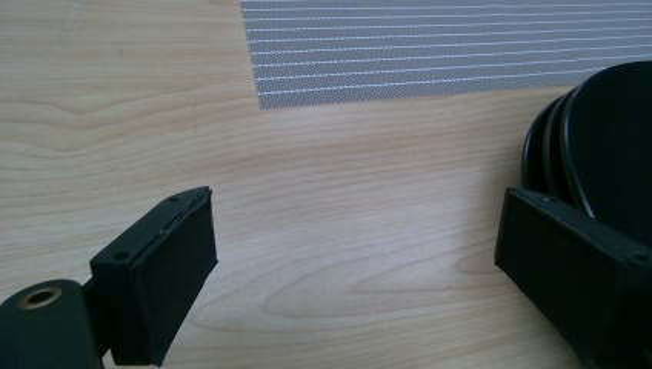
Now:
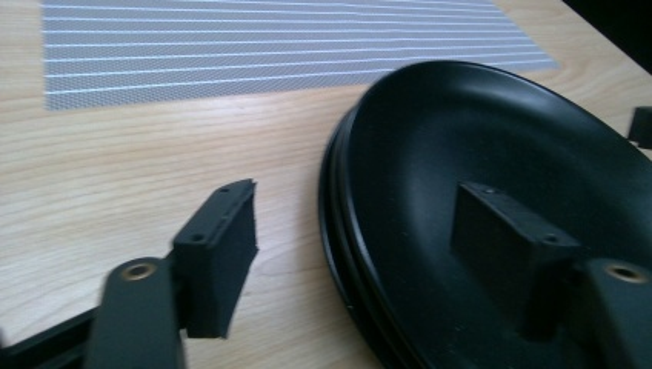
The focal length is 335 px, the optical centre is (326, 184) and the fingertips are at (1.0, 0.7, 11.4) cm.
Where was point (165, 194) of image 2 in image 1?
[364, 187]
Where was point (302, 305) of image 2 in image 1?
[503, 305]
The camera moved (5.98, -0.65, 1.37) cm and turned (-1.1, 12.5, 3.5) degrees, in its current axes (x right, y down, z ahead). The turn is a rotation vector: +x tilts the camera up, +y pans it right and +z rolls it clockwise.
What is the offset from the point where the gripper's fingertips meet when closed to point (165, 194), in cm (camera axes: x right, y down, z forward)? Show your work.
Same point in image 1: (364, 187)
Lens distortion: small
Corrected for the turn = (364, 187) rotated by (1.1, -12.5, -3.5) degrees = (291, 180)
Shift in x = 291 − 165 = 126 px
Pixels from centre = 291 − 326 = -35 px
Depth = (focal length × move right − pixels from centre × move ahead) / shift = (335 × 5.98 − (-35) × 1.37) / 126 = (2003.3 − (-47.95)) / 126 = 2051.25 / 126 = 16.3 cm
Right of the camera = (x − centre x) × depth / focal length = (165 − 326) × 16.3 / 335 = -7.8 cm
Down from the camera = (y − centre y) × depth / focal length = (194 − 184) × 16.3 / 335 = 0.5 cm
Offset = (right, down, depth) − fingertips = (-7.8, 0.5, 16.3) − (1.0, 0.7, 11.4) = (-8.8, -0.2, 4.9) cm
Would the fingertips close on that exact spot? no
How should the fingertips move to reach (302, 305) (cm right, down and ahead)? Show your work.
Same point in image 1: (503, 305)
Lens distortion: small
Corrected for the turn = (503, 305) rotated by (1.1, -12.5, -3.5) degrees = (423, 280)
Shift in x = 423 − 302 = 121 px
Pixels from centre = 423 − 326 = 97 px
Depth = (focal length × move right − pixels from centre × move ahead) / shift = (335 × 5.98 − 97 × 1.37) / 121 = (2003.3 − 132.89) / 121 = 1870.41 / 121 = 15.5 cm
Right of the camera = (x − centre x) × depth / focal length = (302 − 326) × 15.5 / 335 = -1.1 cm
Down from the camera = (y − centre y) × depth / focal length = (305 − 184) × 15.5 / 335 = 5.6 cm
Offset = (right, down, depth) − fingertips = (-1.1, 5.6, 15.5) − (1.0, 0.7, 11.4) = (-2.1, 4.9, 4.1) cm
Would the fingertips close on that exact spot? no
